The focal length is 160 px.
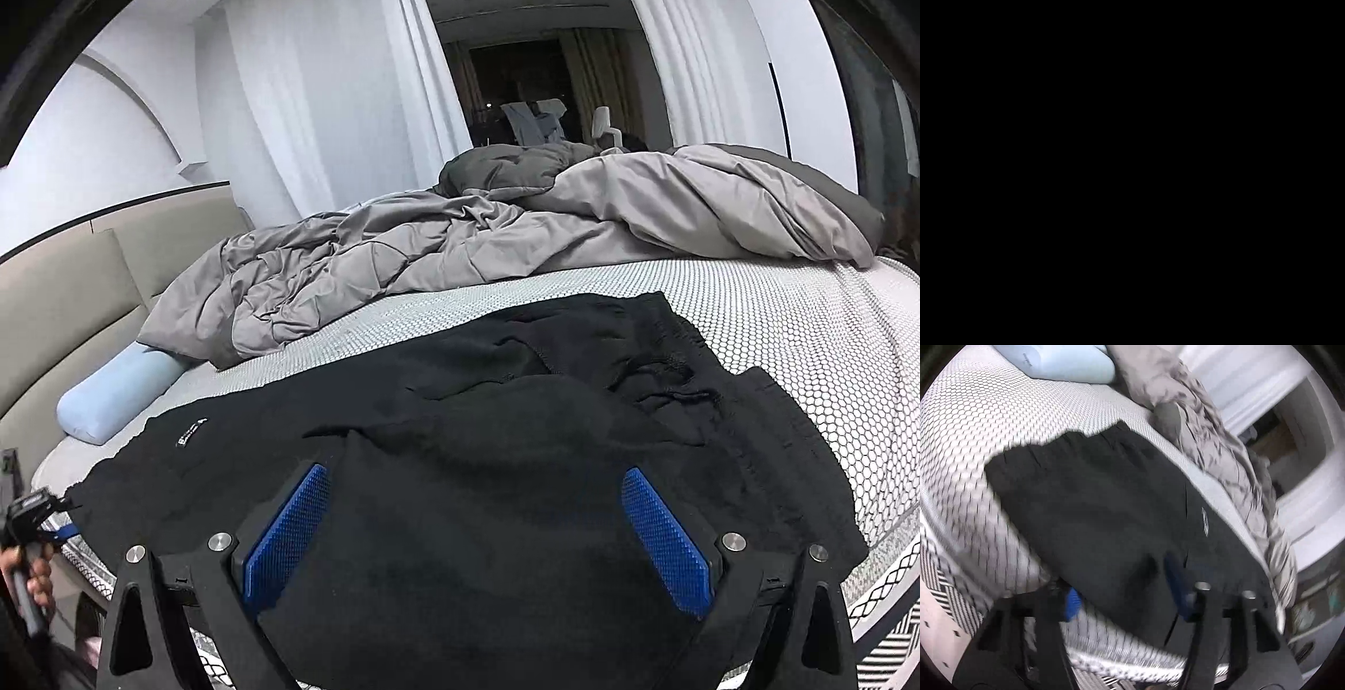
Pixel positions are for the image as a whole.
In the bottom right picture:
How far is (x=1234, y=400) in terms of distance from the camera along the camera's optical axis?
1311mm

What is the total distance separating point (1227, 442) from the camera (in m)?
0.83

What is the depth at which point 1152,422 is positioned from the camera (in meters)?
0.59

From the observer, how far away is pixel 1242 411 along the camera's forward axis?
1.34 m

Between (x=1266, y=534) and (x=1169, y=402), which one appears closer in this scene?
(x=1169, y=402)

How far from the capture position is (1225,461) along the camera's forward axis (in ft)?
2.41

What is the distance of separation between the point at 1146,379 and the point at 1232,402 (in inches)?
66.66

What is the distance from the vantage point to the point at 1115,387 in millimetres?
590

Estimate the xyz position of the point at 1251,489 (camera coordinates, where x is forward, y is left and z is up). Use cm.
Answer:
(84.0, -81.6, 18.2)

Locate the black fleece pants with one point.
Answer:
(1106, 504)

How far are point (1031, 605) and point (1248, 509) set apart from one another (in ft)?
3.58

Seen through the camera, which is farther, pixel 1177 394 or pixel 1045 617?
pixel 1177 394

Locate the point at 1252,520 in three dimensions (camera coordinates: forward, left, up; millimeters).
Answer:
(805, -777, -24)

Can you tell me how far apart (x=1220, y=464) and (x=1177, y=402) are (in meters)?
0.39

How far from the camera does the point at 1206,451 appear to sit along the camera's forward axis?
671mm

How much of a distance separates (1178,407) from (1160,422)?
15.8 centimetres

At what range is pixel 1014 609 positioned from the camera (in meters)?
0.05

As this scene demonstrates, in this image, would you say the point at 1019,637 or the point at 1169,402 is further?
the point at 1169,402
